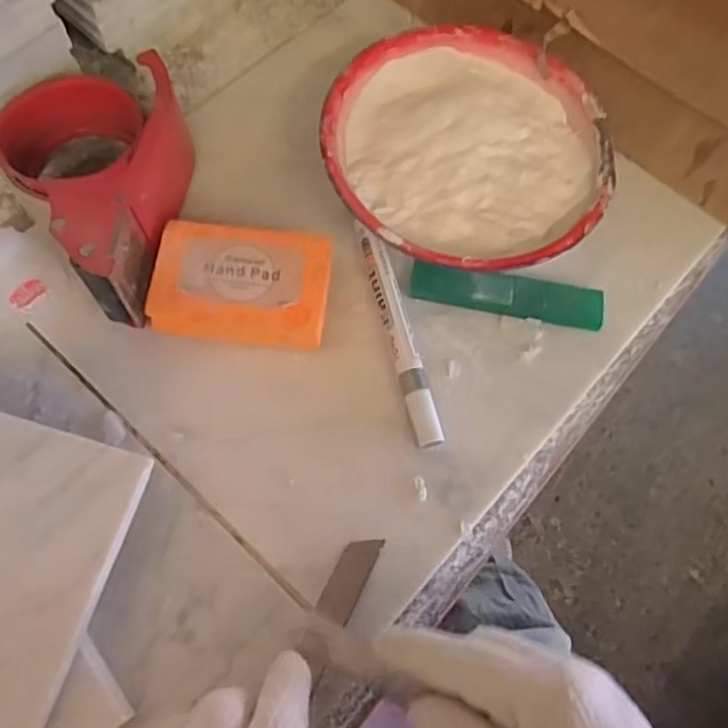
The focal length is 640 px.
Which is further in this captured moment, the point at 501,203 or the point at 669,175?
the point at 669,175

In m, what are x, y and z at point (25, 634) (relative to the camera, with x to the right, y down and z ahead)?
(-0.148, 0.118, 0.281)

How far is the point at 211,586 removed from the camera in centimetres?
32.3

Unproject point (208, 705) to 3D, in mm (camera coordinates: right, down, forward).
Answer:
(-61, 134, 252)

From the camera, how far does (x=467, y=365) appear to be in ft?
1.229

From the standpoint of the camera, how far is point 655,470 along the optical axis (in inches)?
46.58

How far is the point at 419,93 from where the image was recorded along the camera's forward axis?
1.294 feet

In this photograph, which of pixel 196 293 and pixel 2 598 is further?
pixel 196 293

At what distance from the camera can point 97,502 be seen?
11.91 inches

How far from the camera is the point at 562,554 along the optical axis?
1106mm

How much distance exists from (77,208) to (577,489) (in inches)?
41.00

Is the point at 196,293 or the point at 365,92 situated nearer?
the point at 196,293

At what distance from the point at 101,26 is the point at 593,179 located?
32.2cm

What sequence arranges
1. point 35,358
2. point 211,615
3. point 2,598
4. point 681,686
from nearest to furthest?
point 2,598 → point 211,615 → point 35,358 → point 681,686

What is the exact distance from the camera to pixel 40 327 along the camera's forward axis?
1.190 feet

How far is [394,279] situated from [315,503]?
0.446ft

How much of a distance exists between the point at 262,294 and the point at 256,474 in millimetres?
96

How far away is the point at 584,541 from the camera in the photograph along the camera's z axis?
112.2 cm

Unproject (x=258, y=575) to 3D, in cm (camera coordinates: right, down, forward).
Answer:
(-5.3, 10.7, 32.7)

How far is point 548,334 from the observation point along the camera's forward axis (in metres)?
0.383

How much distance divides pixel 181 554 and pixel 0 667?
0.087m

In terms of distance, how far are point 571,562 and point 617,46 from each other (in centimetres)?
92.1

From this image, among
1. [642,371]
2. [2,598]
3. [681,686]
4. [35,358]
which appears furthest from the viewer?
[642,371]
